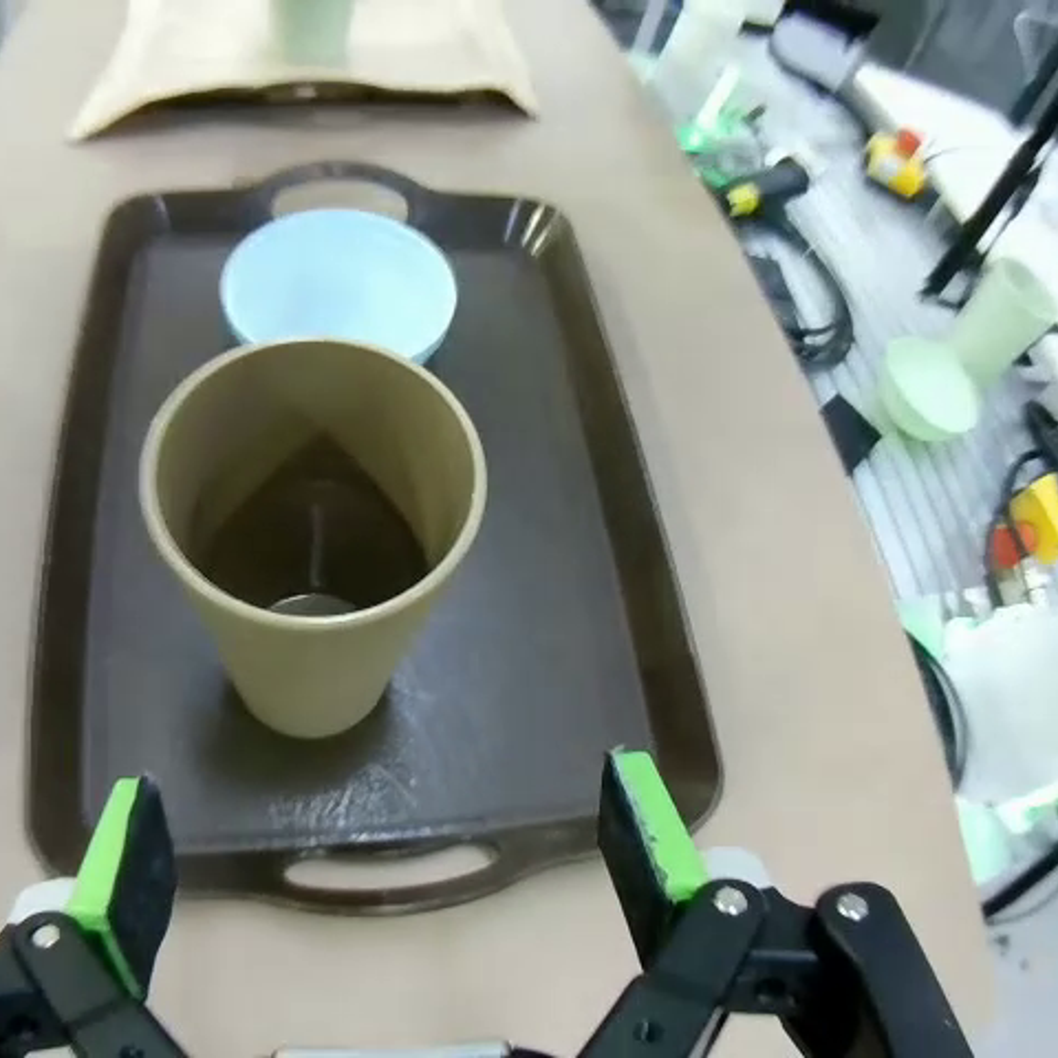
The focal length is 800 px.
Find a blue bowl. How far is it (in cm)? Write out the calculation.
Location: (320, 274)
Edges: (224, 267), (454, 294)
Span in pixels = √((454 - 224)² + (294 - 267)²) = 232 px
Real span ≈ 11.5 cm
Depth = focal length · real span / span in pixels = 800 · 11.5 / 232 = 39.7 cm
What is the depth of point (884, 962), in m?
0.08
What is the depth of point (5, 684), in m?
0.31
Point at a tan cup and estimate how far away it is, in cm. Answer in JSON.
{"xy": [316, 468], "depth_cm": 26.7}
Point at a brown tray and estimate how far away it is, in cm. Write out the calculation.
Location: (549, 660)
Edges: (47, 537), (662, 537)
Span in pixels = 662 - 47 = 615 px
Real span ≈ 28.4 cm
Depth = focal length · real span / span in pixels = 800 · 28.4 / 615 = 36.9 cm
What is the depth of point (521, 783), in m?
0.33
